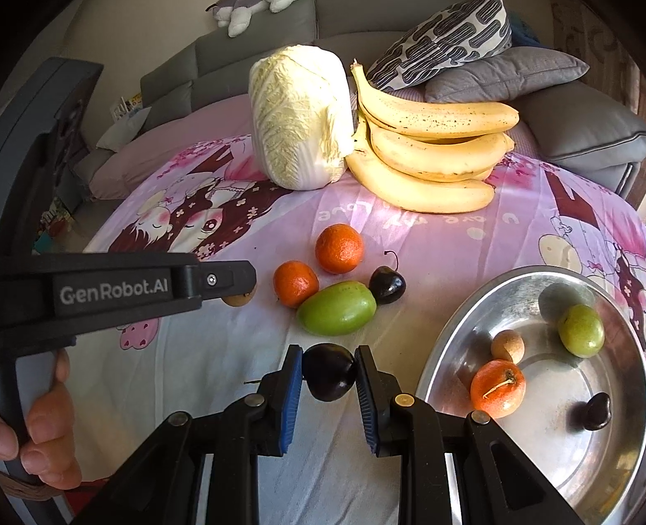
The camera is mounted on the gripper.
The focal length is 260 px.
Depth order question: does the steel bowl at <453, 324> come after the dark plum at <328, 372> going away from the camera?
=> yes
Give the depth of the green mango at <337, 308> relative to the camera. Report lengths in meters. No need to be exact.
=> About 0.16m from the camera.
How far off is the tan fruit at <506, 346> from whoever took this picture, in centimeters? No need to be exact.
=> I'd say 13cm.
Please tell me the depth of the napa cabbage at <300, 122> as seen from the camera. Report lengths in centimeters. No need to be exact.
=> Roughly 20cm.
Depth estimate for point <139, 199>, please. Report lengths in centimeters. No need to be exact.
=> Roughly 41cm.
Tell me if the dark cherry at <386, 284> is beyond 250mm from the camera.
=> no
